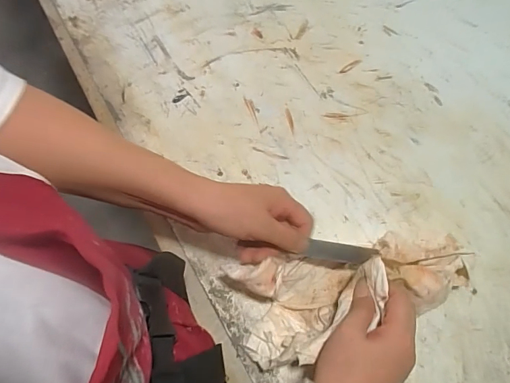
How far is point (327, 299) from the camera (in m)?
0.331
